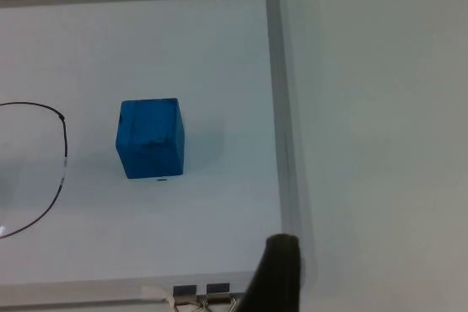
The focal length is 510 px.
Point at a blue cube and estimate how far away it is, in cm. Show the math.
Position in the image: (150, 137)
Opposite edges: (148, 100), (152, 177)
Apparent span = sqrt((152 - 148)**2 + (177 - 100)**2) = 77 px
Physical span ~ 6.7 cm
Depth = focal length * physical span / apparent span = 510 * 6.7 / 77 = 44.4 cm
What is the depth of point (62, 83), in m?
0.538
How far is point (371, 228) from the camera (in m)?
0.421
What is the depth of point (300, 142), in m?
0.481
